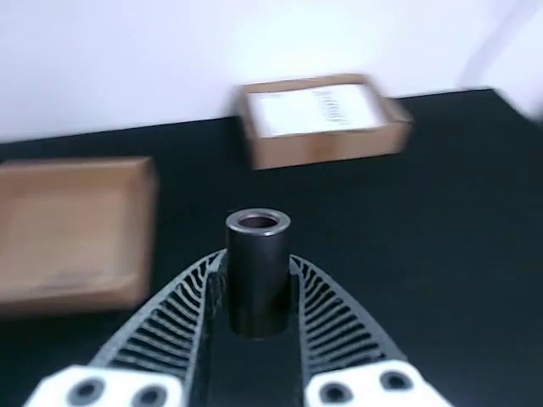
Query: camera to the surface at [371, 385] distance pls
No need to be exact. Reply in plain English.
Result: Relative to the camera, the surface at [371, 385] sits at a depth of 0.08 meters.
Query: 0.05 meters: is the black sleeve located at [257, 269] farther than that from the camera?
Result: yes
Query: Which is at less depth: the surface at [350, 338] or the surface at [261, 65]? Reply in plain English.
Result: Between the surface at [350, 338] and the surface at [261, 65], the one more in the foreground is the surface at [350, 338].
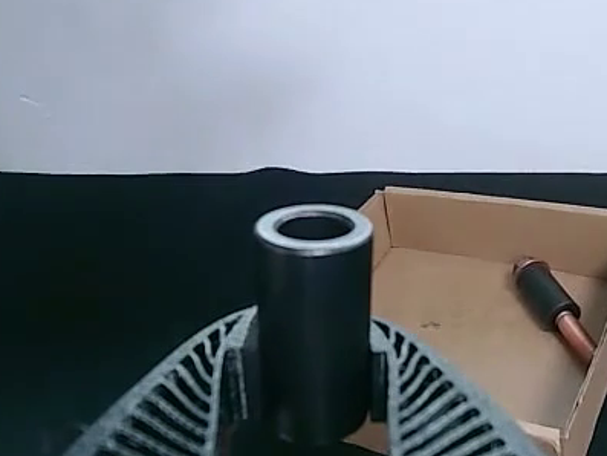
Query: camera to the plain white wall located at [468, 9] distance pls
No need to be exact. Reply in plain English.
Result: Relative to the camera, the plain white wall located at [468, 9] sits at a depth of 0.44 meters.
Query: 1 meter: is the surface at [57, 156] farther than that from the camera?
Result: no
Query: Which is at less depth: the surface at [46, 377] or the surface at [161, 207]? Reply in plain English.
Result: Between the surface at [46, 377] and the surface at [161, 207], the one more in the foreground is the surface at [46, 377].
